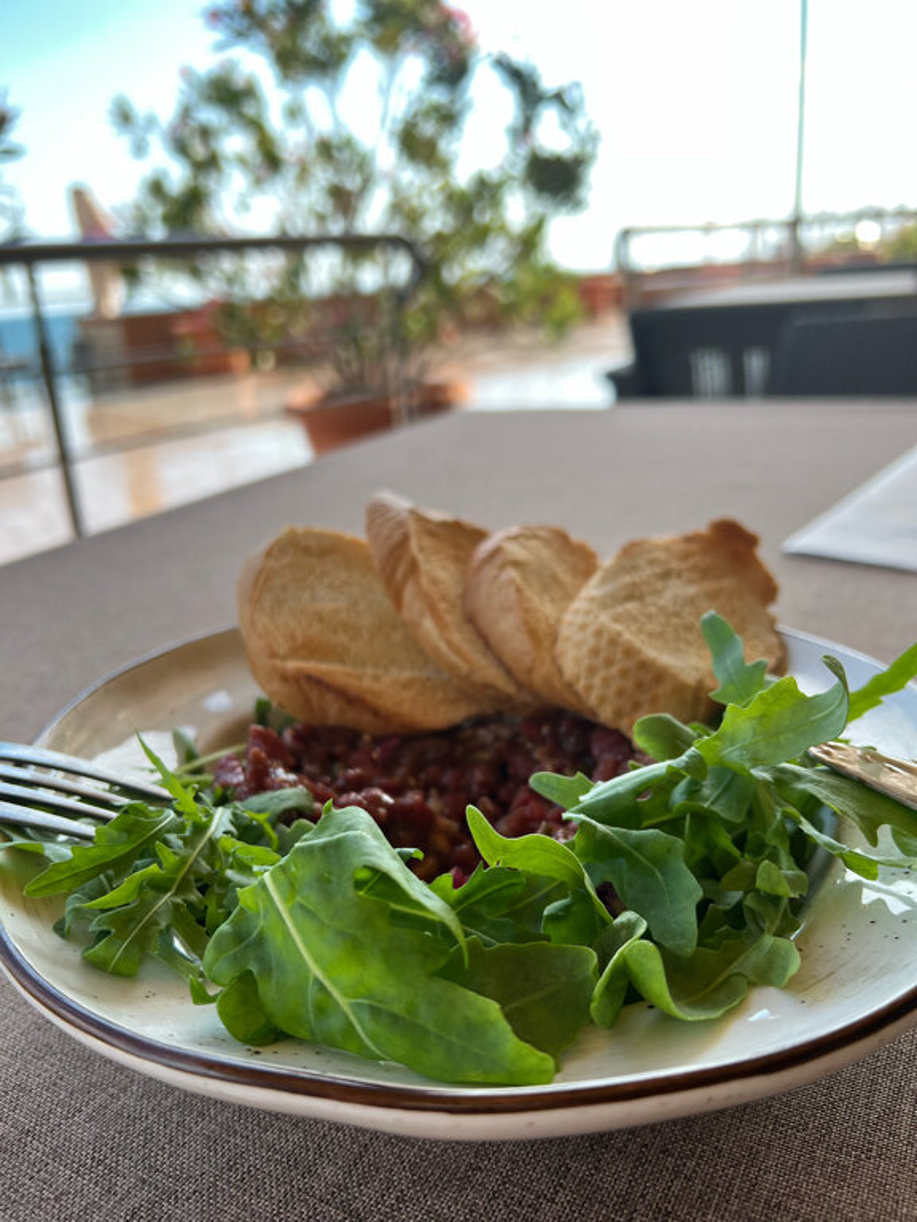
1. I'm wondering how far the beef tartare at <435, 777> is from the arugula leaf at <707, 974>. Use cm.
11.1cm
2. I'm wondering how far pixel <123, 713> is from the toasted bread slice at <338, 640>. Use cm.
6.7cm
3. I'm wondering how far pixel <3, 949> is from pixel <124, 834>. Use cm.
3.8cm
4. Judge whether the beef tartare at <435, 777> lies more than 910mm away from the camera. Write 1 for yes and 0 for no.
0
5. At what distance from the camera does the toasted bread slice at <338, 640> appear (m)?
0.484m
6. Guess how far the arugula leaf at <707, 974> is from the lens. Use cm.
36.2cm
